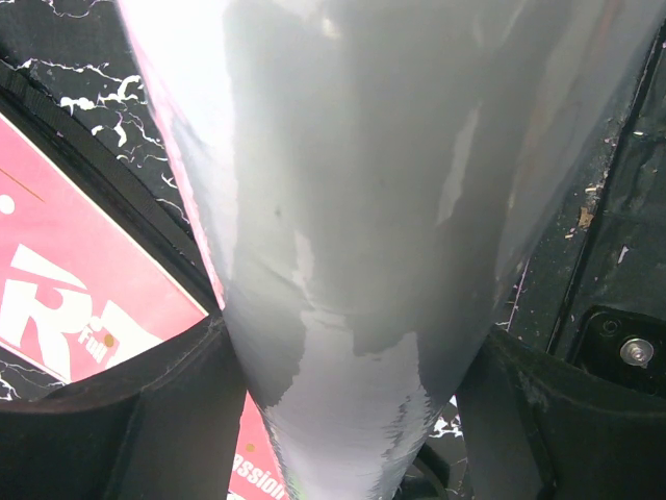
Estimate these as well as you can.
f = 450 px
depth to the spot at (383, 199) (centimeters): 5.4
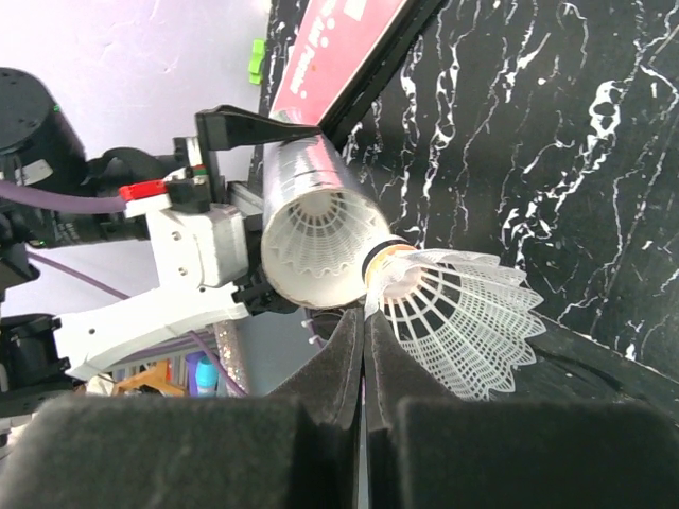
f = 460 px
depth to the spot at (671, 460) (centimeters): 3.0
